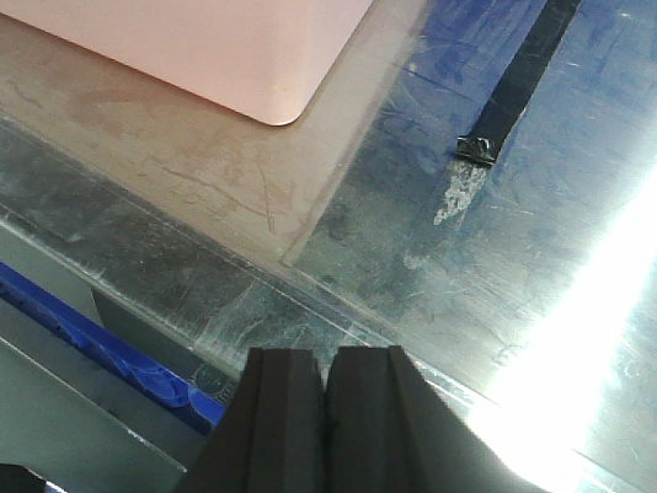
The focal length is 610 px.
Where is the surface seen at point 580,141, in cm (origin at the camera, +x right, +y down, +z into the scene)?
(11.2, -4.7, 27.4)

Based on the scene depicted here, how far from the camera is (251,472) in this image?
0.078 metres

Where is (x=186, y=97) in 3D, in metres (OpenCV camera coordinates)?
(-0.064, -0.067, 0.274)

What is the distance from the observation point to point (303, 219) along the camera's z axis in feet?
0.805

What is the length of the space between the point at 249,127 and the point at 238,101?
0.013m

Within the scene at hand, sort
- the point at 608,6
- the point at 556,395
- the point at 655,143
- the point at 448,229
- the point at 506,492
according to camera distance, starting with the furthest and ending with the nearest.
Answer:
the point at 608,6 → the point at 655,143 → the point at 448,229 → the point at 556,395 → the point at 506,492

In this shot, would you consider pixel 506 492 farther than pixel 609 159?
No

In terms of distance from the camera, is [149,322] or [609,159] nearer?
[149,322]

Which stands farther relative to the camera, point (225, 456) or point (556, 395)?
point (556, 395)

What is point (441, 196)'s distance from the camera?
25.4 cm

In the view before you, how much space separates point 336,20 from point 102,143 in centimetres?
11.2

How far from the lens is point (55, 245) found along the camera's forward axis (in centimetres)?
23.2

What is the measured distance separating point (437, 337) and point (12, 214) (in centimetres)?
16.9

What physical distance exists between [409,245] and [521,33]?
0.143 metres

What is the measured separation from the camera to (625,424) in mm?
211

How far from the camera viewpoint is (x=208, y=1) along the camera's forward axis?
21.8cm

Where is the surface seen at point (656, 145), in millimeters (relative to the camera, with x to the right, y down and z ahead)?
(147, -45, 276)

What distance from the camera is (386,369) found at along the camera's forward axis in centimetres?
10.1

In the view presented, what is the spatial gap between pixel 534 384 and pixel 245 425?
15.5 cm

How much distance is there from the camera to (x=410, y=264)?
0.237 meters

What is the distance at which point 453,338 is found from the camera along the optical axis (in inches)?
8.78

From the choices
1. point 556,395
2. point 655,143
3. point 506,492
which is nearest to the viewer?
point 506,492

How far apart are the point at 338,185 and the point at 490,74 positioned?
100 mm
